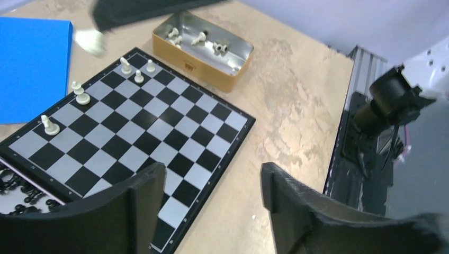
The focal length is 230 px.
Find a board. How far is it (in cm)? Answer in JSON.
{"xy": [158, 120], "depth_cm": 38.2}
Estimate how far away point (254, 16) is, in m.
0.637
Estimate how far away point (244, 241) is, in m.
0.333
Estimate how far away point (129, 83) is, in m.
0.408
